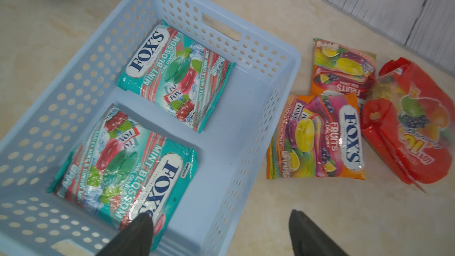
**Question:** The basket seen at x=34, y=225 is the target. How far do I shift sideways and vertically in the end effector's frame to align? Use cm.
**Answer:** left: 19.5 cm and down: 8.2 cm

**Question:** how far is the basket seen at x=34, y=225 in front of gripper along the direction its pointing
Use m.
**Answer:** 0.046 m

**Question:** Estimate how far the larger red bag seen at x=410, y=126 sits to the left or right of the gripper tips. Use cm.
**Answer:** right: 28.8 cm

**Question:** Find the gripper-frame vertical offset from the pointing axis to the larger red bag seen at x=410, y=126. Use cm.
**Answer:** down: 3.8 cm

